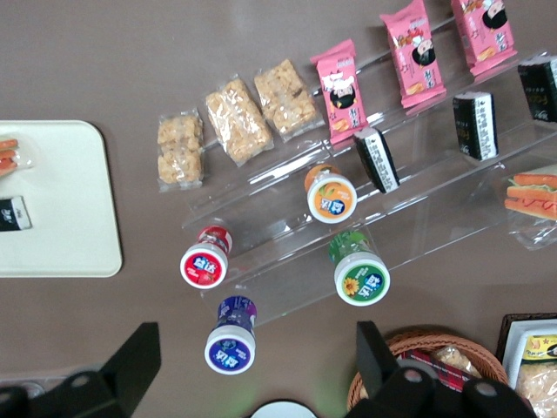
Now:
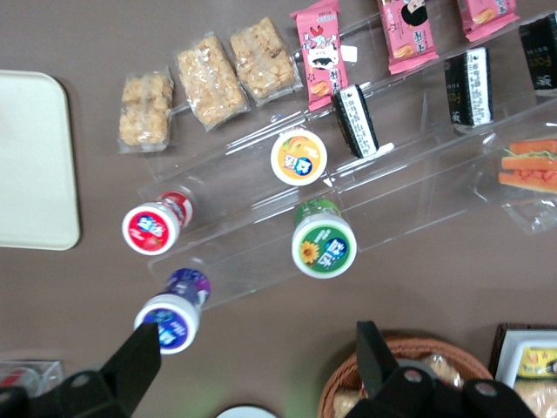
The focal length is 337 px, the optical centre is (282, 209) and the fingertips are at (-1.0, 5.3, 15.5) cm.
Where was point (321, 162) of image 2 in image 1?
[352, 202]
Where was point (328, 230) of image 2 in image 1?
[366, 268]
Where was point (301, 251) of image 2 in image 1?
[344, 285]
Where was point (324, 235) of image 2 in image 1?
[363, 272]
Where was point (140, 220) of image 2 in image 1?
[195, 260]
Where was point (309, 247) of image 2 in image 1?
[351, 282]
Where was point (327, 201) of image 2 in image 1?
[358, 233]
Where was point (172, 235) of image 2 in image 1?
[223, 271]
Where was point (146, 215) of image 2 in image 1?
[200, 256]
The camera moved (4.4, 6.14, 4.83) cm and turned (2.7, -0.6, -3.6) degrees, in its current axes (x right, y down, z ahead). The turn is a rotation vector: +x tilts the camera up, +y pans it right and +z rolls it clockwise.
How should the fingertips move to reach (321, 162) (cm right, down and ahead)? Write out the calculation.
Match in image 1: (352, 202)
Lens distortion: small
With the camera's turn undone = (352, 202) rotated by (-2.7, 0.6, 3.6) degrees = (356, 222)
Shift in y = 222 − 162 = 60 px
Pixels from centre = 222 − 209 = 13 px
Depth = (focal length × move down − pixels from centre × move ahead) ÷ shift = (337 × 6.14 − 13 × 4.83) ÷ 60 = (2069.18 − 62.79) ÷ 60 = 2006.39 ÷ 60 = 33.4 cm
Right of the camera = (x − centre x) × depth ÷ focal length = (321 − 282) × 33.4 ÷ 337 = 3.9 cm
Down from the camera = (y − centre y) × depth ÷ focal length = (162 − 209) × 33.4 ÷ 337 = -4.7 cm
From the fingertips = (right, down, depth) − fingertips = (3.9, -4.7, 33.4) − (-1.0, 5.3, 15.5) = (4.9, -10.0, 17.9) cm
Between the fingers? no
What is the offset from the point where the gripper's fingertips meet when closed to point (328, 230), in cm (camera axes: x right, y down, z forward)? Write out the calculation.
Match in image 1: (366, 268)
Lens distortion: small
With the camera's turn undone = (366, 268) rotated by (-2.7, 0.6, 3.6) degrees = (366, 290)
Shift in y = 290 − 230 = 60 px
Pixels from centre = 290 − 209 = 81 px
Depth = (focal length × move down − pixels from centre × move ahead) ÷ shift = (337 × 6.14 − 81 × 4.83) ÷ 60 = (2069.18 − 391.23) ÷ 60 = 1677.95 ÷ 60 = 28.0 cm
Right of the camera = (x − centre x) × depth ÷ focal length = (328 − 282) × 28.0 ÷ 337 = 3.8 cm
Down from the camera = (y − centre y) × depth ÷ focal length = (230 − 209) × 28.0 ÷ 337 = 1.7 cm
From the fingertips = (right, down, depth) − fingertips = (3.8, 1.7, 28.0) − (-1.0, 5.3, 15.5) = (4.8, -3.6, 12.5) cm
Between the fingers? no
